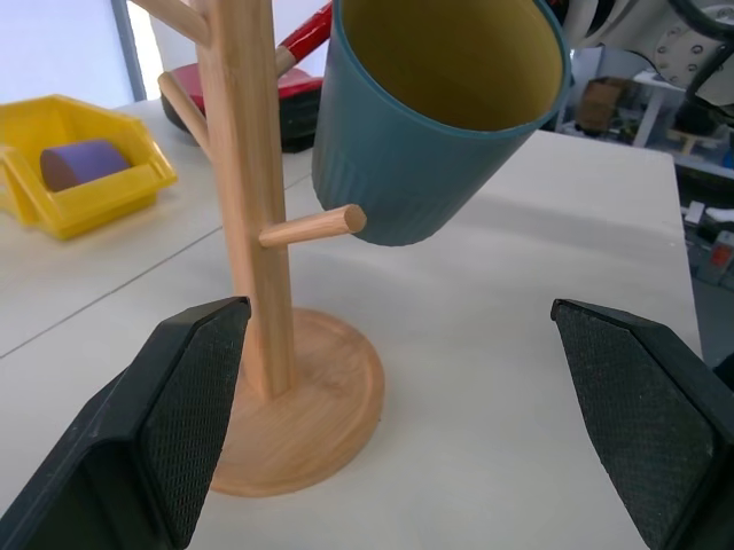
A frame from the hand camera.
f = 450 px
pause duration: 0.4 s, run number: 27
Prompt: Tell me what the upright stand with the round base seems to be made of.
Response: It seems to be made of light-coloured wood.

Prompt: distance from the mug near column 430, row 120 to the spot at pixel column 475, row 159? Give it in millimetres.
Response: roughly 24 mm

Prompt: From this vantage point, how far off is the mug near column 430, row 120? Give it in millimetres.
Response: roughly 135 mm

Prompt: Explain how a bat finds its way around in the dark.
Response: Many bats make high-pitched calls and listen for the echoes that bounce back from things around them.

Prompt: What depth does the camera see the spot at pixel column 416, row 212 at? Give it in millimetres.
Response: roughly 183 mm

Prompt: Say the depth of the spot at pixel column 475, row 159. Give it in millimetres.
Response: roughly 150 mm

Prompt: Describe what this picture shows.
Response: Two black gripper fingers frame a wooden peg stand on a white table, with a blue-green mug beside it and a yellow bin holding a purple object behind.

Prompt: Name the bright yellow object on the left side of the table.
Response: A plastic bin

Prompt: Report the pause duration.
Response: 0.4 s

